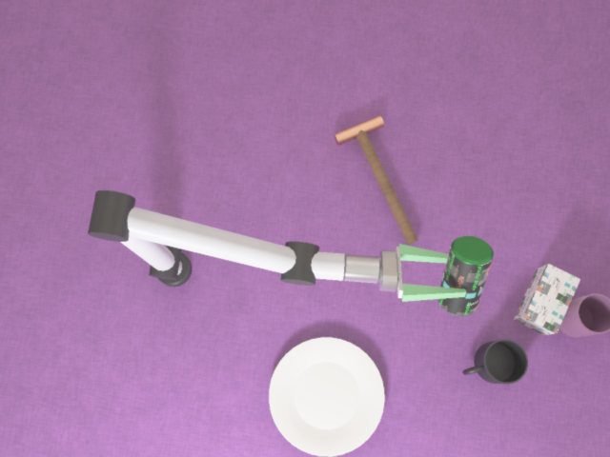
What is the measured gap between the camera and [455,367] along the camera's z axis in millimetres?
1372

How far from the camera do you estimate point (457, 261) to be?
102.1 cm

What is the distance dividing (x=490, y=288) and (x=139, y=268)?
74.3cm

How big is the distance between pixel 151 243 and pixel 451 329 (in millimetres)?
653

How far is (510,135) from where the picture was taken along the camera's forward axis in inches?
58.33

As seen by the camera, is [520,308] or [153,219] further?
[520,308]

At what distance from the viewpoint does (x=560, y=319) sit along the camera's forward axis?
1.318 meters

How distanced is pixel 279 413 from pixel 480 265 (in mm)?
553

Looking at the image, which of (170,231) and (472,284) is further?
(472,284)

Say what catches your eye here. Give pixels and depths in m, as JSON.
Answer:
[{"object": "plate", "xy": [326, 396], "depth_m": 1.358}, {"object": "can", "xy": [466, 273], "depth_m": 1.024}]

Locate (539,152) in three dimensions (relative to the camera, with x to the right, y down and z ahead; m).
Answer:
(0.517, -0.167, 1.472)

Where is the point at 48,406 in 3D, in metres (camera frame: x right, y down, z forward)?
(-0.523, 0.362, 1.361)

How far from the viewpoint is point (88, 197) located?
57.38 inches

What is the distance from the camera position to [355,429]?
1335 mm

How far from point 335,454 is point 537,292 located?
20.13 inches

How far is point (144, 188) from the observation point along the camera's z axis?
4.794ft

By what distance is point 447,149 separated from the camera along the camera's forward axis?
147.5 centimetres
